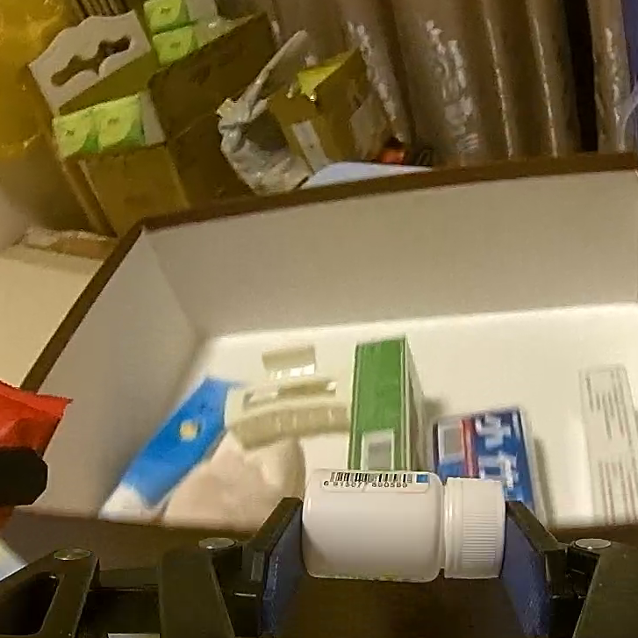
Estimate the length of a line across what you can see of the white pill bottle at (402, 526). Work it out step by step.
True size ~ 2.3 cm
Edges: (402, 580), (404, 471)
Apparent size = sqrt((404 - 402)**2 + (580 - 471)**2) = 109 px
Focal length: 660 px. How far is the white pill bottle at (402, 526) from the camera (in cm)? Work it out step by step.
Distance from the camera = focal length * true size / apparent size = 660 * 2.3 / 109 = 13.9 cm
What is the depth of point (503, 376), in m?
0.413
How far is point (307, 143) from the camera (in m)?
1.086
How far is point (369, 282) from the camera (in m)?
0.447
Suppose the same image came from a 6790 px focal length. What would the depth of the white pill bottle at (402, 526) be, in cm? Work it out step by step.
Distance from the camera = focal length * true size / apparent size = 6790 * 2.3 / 109 = 143.3 cm
